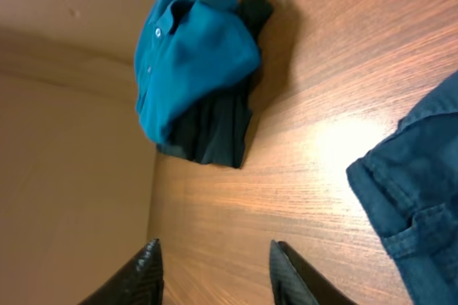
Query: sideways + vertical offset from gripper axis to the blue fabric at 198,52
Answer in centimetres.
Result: Left by 3.4 centimetres / up by 4.2 centimetres.
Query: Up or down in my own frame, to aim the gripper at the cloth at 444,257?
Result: Down.
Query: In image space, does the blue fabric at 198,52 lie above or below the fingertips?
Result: Above.
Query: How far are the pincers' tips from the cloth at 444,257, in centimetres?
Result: 15.2 centimetres.
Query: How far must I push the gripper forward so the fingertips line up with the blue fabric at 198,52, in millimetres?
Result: 296 millimetres.
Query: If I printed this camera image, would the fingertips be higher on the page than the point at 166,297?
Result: Yes.
